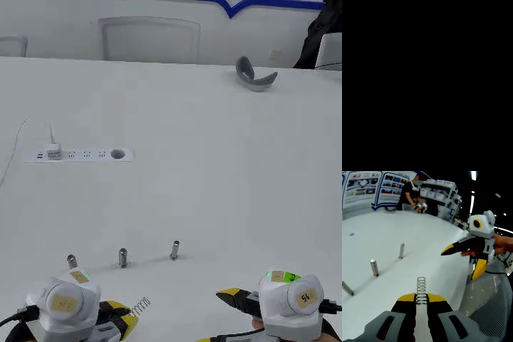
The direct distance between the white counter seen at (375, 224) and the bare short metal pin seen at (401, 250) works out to 395 mm.
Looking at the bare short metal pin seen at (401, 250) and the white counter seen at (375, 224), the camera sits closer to the bare short metal pin.
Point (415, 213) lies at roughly 1176 mm from the camera.
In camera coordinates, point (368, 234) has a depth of 302 mm.
